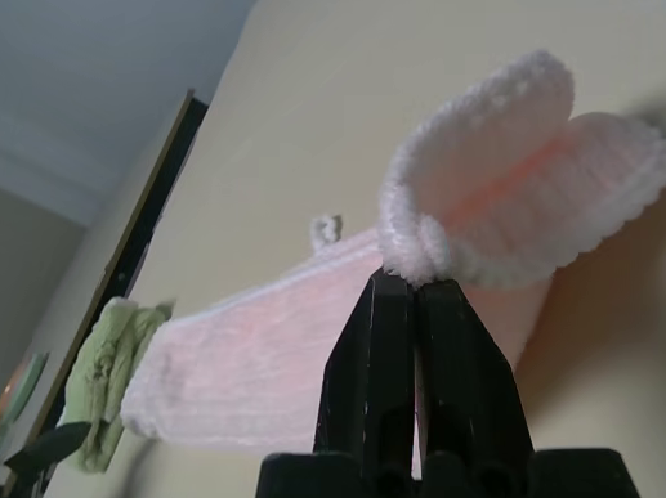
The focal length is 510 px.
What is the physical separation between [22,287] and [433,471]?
2619 millimetres

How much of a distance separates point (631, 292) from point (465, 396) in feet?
0.349

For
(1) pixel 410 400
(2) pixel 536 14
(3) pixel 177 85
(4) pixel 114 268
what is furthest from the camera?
(3) pixel 177 85

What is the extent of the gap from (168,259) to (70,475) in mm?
290

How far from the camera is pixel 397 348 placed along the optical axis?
0.302 feet

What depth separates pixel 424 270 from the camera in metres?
0.116

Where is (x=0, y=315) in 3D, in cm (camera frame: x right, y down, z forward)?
(-141.7, 28.6, 220.4)

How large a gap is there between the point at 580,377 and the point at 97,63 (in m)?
2.029

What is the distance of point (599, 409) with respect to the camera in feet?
0.482

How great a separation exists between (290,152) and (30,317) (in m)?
2.219

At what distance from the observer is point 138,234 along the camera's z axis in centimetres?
132.8

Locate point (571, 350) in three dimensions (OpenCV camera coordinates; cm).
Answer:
(8.0, 3.4, 16.5)

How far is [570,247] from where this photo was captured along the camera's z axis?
142 millimetres

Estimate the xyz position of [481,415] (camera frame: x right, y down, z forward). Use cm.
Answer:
(2.3, 2.6, 7.8)

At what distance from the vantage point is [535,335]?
17.9 centimetres

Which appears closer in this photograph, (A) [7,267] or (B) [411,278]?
(B) [411,278]

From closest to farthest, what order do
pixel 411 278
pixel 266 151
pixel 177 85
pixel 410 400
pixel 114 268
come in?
pixel 410 400 → pixel 411 278 → pixel 266 151 → pixel 114 268 → pixel 177 85

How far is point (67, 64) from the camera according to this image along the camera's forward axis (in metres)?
1.843

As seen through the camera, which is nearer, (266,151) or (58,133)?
(266,151)

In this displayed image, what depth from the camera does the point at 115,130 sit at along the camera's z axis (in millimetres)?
2102

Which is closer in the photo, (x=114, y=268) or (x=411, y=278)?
(x=411, y=278)

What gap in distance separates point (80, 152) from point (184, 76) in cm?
74.7

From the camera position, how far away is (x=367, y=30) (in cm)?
49.3
